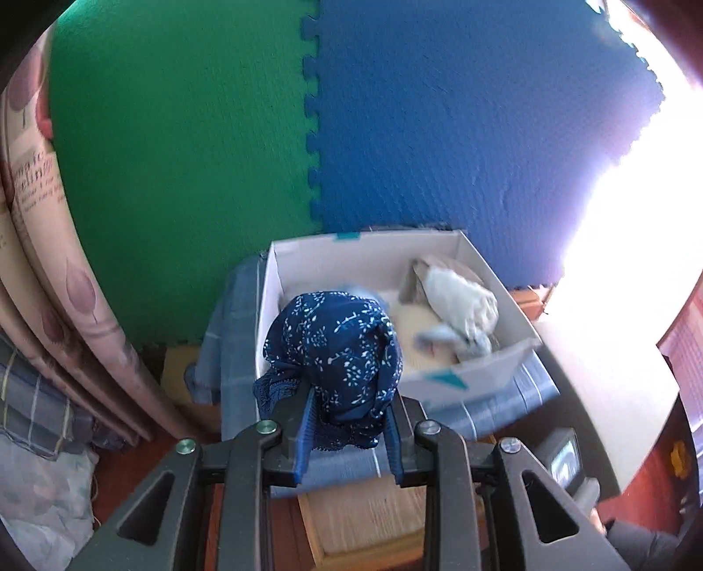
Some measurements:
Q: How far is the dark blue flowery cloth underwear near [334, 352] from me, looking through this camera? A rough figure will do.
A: 9 cm
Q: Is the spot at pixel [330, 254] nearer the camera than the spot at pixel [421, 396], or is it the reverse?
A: The spot at pixel [421, 396]
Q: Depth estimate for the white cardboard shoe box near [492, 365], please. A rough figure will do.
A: 25 cm
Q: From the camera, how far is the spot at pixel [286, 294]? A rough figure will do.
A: 43 cm
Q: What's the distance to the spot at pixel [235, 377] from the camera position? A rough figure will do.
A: 34 cm
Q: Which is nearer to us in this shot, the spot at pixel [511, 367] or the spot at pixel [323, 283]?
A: The spot at pixel [511, 367]
